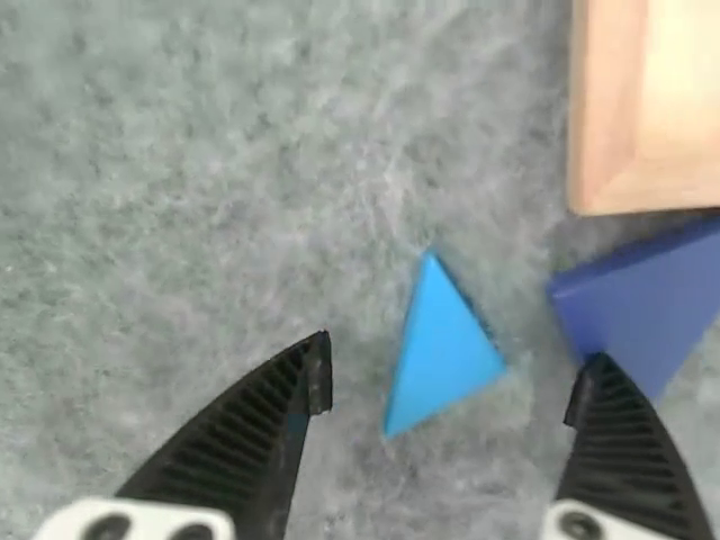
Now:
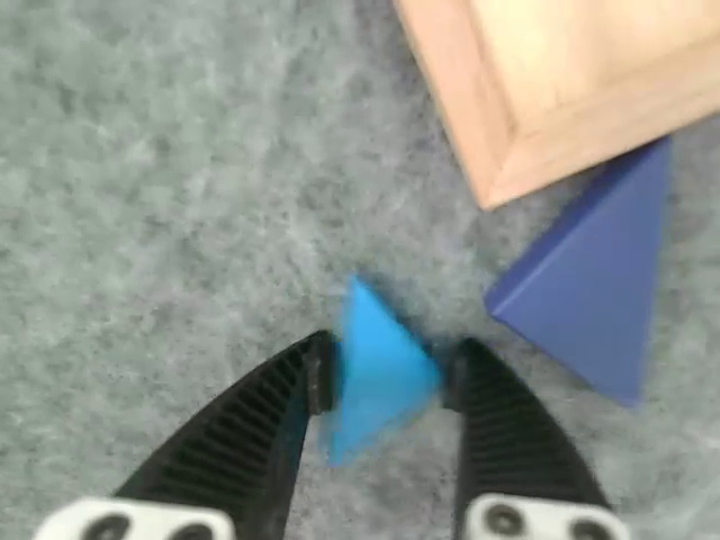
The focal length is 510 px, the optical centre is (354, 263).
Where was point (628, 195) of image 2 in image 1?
[702, 246]
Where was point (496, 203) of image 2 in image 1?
[595, 211]
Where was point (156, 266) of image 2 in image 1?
[249, 163]
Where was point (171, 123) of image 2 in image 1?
[320, 32]
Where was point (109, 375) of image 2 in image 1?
[160, 251]
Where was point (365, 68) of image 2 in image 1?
[519, 44]
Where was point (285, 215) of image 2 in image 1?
[388, 157]
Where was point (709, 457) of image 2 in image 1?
hidden
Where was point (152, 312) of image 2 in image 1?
[226, 205]
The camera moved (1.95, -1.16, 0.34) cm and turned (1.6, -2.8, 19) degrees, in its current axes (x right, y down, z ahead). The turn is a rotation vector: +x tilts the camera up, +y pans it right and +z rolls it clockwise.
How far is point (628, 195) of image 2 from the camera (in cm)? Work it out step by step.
Match in image 1: (702, 246)
Lens distortion: small
Without the rotation = (702, 246) rotated by (-1.6, 2.8, -19) degrees = (715, 140)
Disparity in x = 715 - 628 = 87 px
Pixels from centre = 715 - 354 = 361 px
Depth = (focal length * move right - pixels from centre * move ahead) / disparity = (510 * 1.95 - 361 * 0.34) / 87 = (994.5 - 122.74) / 87 = 871.76 / 87 = 10.0 cm
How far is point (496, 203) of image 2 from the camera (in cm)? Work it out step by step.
Match in image 1: (595, 211)
Lens distortion: small
Without the rotation = (595, 211) rotated by (-1.6, 2.8, -19) degrees = (596, 143)
Disparity in x = 596 - 496 = 100 px
Pixels from centre = 596 - 354 = 242 px
Depth = (focal length * move right - pixels from centre * move ahead) / disparity = (510 * 1.95 - 242 * 0.34) / 100 = (994.5 - 82.28) / 100 = 912.22 / 100 = 9.1 cm
